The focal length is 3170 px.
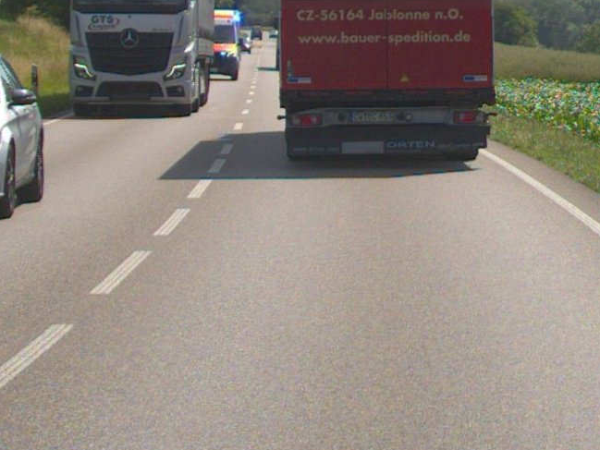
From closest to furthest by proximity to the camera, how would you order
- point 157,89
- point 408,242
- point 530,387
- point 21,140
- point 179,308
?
point 530,387 < point 179,308 < point 408,242 < point 21,140 < point 157,89

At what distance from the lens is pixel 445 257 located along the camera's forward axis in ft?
73.2

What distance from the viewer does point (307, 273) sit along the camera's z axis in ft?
68.0

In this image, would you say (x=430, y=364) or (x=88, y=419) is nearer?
(x=88, y=419)

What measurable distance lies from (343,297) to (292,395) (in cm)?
516

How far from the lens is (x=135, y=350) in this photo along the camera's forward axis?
15637 mm

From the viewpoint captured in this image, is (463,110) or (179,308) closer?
(179,308)

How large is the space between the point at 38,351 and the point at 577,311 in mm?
3631

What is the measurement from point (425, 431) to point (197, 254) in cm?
1039

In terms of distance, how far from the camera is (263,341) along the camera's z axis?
1635 centimetres

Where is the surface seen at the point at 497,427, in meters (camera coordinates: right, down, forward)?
(0.78, 0.80, 12.57)

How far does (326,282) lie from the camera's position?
19.9 meters

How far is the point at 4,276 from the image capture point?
67.5 ft

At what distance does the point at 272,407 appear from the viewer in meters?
13.3

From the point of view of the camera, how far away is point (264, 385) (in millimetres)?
14099

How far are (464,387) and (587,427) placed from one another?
1.59m

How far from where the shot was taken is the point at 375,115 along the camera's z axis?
120 ft

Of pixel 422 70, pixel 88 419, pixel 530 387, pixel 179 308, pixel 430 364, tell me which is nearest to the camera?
pixel 88 419

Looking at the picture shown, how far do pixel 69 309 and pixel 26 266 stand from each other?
134 inches

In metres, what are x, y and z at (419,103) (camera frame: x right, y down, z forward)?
(1.64, -1.66, 43.60)

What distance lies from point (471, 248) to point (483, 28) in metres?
13.5

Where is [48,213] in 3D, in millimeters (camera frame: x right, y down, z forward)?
(-2166, -99, 27587)

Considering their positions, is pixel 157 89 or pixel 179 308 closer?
pixel 179 308
